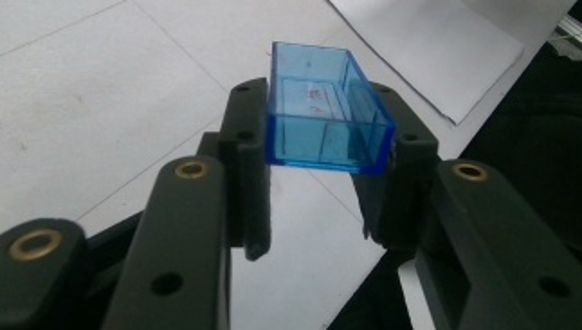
[request] camera to the point at (445, 215) distance pls
Roughly is fine.
[reply] Roughly 0.08 m.
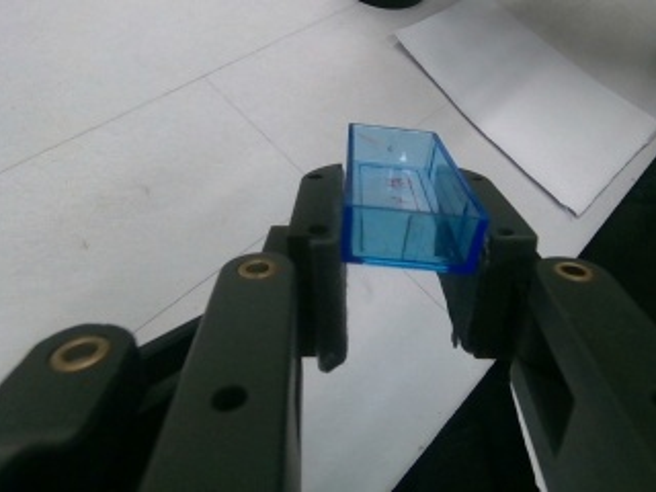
[request] camera to the point at (630, 52) distance pls
Roughly is fine.
[reply] Roughly 0.30 m.
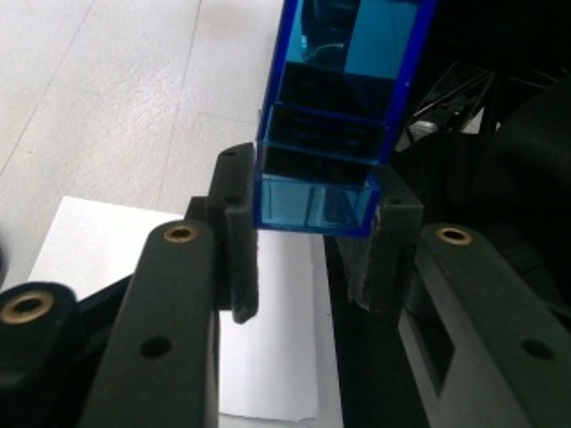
[request] camera to the point at (200, 232) distance pls
Roughly is fine.
[reply] Roughly 0.08 m.
